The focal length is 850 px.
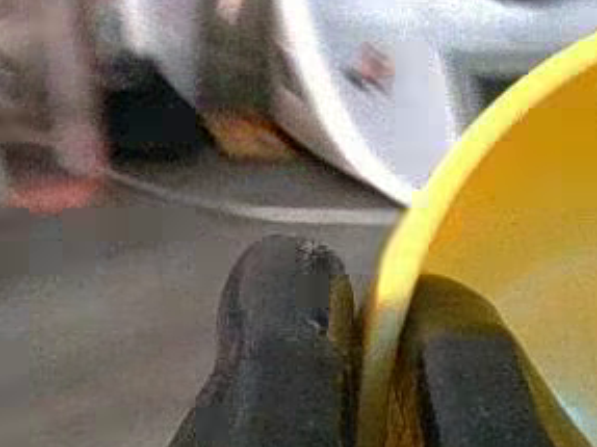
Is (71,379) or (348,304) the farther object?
(71,379)

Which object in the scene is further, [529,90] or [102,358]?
[102,358]

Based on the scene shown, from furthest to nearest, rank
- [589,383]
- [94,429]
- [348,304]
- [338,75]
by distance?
[338,75]
[94,429]
[589,383]
[348,304]

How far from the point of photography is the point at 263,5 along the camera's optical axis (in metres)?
0.590

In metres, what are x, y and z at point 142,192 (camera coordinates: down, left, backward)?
(-0.019, 0.096, -0.520)

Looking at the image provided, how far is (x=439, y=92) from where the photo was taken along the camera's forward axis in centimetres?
47.9

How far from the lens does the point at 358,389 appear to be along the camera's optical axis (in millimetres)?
81

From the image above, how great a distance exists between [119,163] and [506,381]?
1.661ft

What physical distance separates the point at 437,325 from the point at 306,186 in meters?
0.462

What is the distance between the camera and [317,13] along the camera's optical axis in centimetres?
47.7

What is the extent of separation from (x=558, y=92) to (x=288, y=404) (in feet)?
0.190

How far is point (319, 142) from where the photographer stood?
515 mm

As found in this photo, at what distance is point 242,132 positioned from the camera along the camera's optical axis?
604 millimetres

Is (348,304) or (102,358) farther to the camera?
(102,358)

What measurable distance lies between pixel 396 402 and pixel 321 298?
0.039ft

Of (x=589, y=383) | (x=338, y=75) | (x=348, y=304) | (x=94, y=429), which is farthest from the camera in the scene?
(x=338, y=75)

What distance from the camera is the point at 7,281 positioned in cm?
41.3

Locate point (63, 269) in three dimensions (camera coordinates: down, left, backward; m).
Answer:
(0.023, 0.119, -0.427)

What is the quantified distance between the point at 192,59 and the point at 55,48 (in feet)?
0.490

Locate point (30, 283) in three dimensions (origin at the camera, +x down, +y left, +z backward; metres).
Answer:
(0.029, 0.131, -0.412)

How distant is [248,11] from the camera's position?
60.4 centimetres

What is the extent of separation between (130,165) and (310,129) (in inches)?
4.90

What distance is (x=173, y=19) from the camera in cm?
59.4
